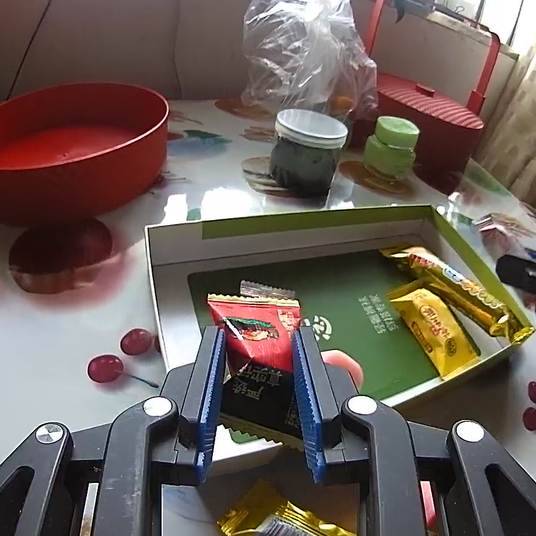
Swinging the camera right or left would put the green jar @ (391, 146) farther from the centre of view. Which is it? left
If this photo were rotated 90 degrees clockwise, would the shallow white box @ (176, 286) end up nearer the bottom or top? top
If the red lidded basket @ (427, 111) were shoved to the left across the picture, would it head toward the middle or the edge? the middle
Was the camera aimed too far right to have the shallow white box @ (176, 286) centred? yes
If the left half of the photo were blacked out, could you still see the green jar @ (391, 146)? yes
